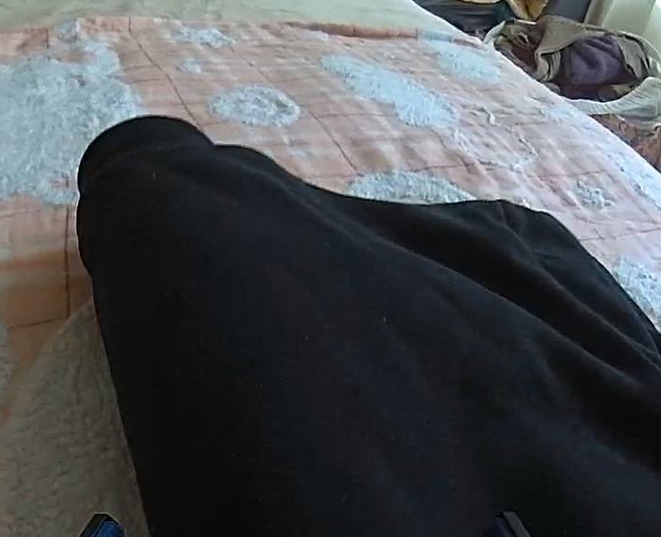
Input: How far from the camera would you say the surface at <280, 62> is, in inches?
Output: I'd estimate 18.3 inches.
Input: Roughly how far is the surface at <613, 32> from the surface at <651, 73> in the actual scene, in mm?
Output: That's roughly 178 millimetres.
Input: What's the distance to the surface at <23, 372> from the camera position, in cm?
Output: I'd estimate 17.5 centimetres.
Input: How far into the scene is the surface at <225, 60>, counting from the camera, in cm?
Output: Around 44.7 centimetres.
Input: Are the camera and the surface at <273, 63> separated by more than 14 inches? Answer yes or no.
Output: Yes
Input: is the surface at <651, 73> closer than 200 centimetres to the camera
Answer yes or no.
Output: Yes
